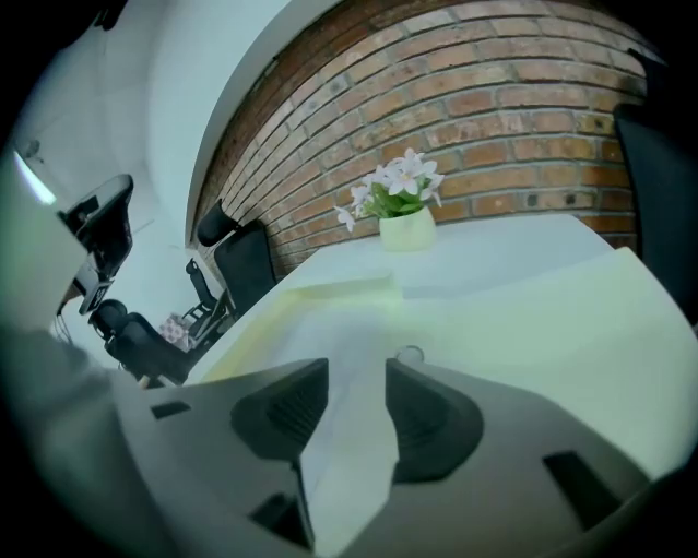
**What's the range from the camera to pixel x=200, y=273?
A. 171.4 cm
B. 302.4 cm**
A.

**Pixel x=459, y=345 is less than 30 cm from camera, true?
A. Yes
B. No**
A.

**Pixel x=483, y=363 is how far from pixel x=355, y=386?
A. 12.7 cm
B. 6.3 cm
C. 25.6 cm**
A.

